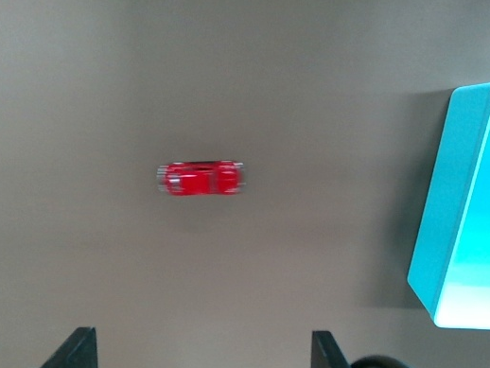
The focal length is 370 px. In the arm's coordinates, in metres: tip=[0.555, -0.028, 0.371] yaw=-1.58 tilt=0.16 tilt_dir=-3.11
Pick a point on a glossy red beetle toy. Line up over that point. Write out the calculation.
Glossy red beetle toy: at (192, 178)
Going straight down, the gripper lands at: (218, 178)
Gap right in the image ≈ -0.035 m
Gap up in the image ≈ 0.002 m
Image right, in the arm's axes = (cos(yaw), sin(yaw)) = (cos(-1.58), sin(-1.58)) = (-0.009, -1.000)
Image up, in the arm's axes = (-sin(yaw), cos(yaw)) = (1.000, -0.009)
Move = gap right × image right + gap up × image up = -0.035 × (-0.009, -1.000) + 0.002 × (1.000, -0.009) = (0.002, 0.035) m
Goal = tip + move = (0.555, -0.028) + (0.002, 0.035) = (0.557, 0.007) m
Length of the move = √(0.002² + 0.035²) = 0.035 m
Lined up to begin with (within 0.02 m)? 0.035 ≥ 0.02, so no
